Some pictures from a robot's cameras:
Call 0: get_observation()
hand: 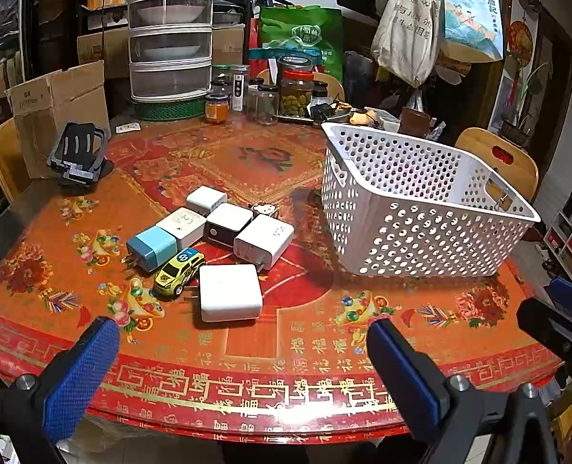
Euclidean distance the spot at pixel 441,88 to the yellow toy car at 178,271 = 1329 mm
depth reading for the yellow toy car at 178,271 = 283 mm
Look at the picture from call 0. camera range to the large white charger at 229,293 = 260 mm
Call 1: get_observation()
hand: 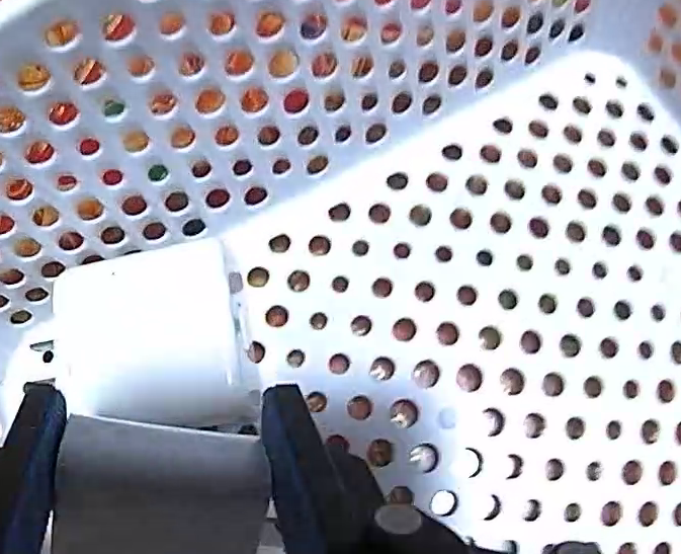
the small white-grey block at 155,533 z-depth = 110 mm
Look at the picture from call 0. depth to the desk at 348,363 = 258 mm
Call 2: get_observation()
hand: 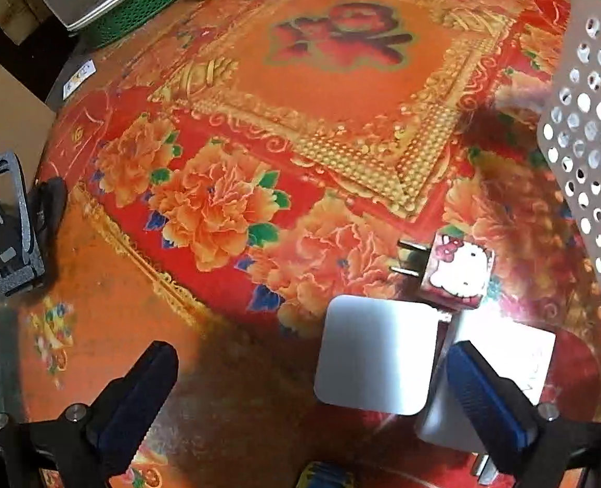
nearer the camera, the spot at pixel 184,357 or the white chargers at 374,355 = The white chargers at 374,355
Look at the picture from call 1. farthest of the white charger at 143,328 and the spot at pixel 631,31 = The spot at pixel 631,31
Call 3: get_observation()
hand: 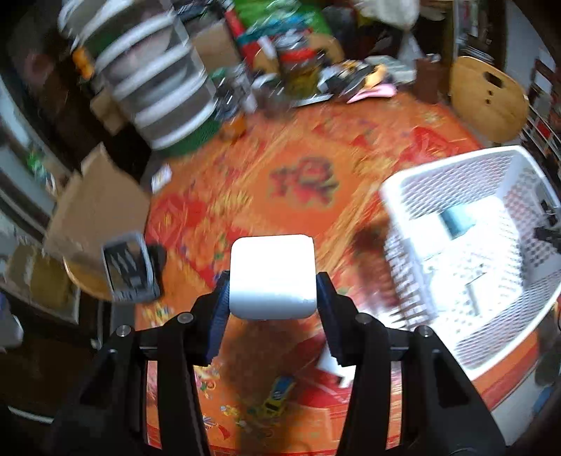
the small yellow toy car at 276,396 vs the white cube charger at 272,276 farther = The small yellow toy car
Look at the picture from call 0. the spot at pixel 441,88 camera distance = 1070 mm
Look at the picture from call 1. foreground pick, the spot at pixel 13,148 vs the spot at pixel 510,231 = The spot at pixel 13,148
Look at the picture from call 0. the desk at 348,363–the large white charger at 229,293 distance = 133 mm
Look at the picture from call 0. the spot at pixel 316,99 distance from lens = 807 mm
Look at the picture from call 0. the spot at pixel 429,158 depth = 452 mm
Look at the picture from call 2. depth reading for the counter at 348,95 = 212 mm
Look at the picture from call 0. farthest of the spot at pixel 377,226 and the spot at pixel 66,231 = The spot at pixel 66,231
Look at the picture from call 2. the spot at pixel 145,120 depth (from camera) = 257 mm
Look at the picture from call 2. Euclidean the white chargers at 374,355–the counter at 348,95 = 177 mm
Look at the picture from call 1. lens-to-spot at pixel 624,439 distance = 182 mm
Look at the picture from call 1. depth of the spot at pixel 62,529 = 106 mm
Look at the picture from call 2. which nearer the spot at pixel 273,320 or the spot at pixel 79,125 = The spot at pixel 273,320
